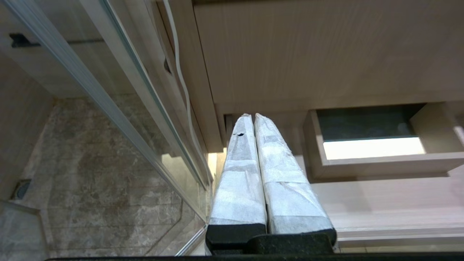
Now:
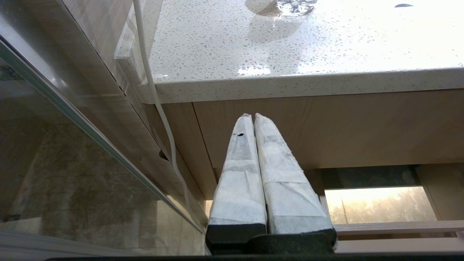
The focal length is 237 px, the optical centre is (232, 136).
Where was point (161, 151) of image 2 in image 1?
[165, 61]
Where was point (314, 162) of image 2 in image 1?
[311, 101]
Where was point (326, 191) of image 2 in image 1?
[324, 143]
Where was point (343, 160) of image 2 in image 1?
[336, 96]
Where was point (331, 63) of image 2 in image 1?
out of view
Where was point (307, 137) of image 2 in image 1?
[300, 60]
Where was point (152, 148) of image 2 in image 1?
[158, 56]
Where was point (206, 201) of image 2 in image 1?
[208, 157]
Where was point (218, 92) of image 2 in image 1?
out of view
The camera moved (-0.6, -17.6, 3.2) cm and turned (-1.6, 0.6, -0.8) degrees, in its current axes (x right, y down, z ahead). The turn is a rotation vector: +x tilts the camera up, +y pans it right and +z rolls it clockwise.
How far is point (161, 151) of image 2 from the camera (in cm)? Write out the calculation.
In image 1: (165, 61)
Lens distortion: small
Corrected for the turn = (165, 61) rotated by (1.6, -0.6, 0.8) degrees = (163, 52)
Shift in y = 52 - 151 = -99 px
Pixels from centre = 52 - 136 = -84 px
Depth = (focal length * move down - pixels from centre * move ahead) / shift = (237 * (-17.6) - (-84) * 3.2) / (-99) = (-4171.2 - (-268.8)) / (-99) = -3902.4 / (-99) = 39.4 cm
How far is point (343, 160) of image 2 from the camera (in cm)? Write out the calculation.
In image 1: (336, 96)
Lens distortion: small
Corrected for the turn = (336, 96) rotated by (1.6, -0.6, 0.8) degrees = (334, 91)
Shift in y = 91 - 160 = -69 px
Pixels from centre = 91 - 136 = -45 px
Depth = (focal length * move down - pixels from centre * move ahead) / shift = (237 * (-17.6) - (-45) * 3.2) / (-69) = (-4171.2 - (-144)) / (-69) = -4027.2 / (-69) = 58.4 cm
